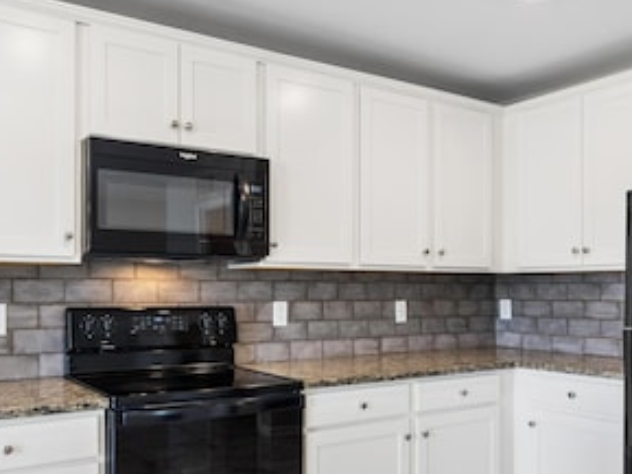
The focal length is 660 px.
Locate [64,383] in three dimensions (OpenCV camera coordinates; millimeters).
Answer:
(-940, 550, 2376)

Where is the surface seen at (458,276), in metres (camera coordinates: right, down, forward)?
(0.83, 0.24, 3.90)

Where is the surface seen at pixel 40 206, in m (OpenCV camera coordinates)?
(-0.96, -0.10, 2.26)

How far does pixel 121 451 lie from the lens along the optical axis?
6.72ft

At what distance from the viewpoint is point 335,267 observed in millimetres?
2987

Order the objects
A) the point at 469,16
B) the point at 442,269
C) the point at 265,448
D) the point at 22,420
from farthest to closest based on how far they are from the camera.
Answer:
the point at 442,269 > the point at 469,16 > the point at 265,448 > the point at 22,420

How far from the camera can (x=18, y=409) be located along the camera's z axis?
6.29ft

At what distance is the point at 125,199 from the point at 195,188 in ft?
0.93

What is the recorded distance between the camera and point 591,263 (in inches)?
127

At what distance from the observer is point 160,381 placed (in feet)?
7.98

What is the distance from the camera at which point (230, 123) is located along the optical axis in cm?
270

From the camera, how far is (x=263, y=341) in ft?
10.2

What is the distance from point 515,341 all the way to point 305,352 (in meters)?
1.41

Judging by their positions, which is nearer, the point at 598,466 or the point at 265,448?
the point at 265,448

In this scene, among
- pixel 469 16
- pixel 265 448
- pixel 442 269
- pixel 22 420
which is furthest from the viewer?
pixel 442 269

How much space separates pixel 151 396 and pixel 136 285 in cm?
73

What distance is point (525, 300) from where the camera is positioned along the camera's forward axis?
389 cm

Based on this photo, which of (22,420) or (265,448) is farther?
(265,448)

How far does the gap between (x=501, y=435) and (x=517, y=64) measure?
1856 millimetres

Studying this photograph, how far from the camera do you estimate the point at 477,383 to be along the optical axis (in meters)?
3.12

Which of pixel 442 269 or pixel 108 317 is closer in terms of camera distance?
pixel 108 317

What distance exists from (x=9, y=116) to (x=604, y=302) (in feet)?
9.58

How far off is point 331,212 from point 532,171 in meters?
1.22
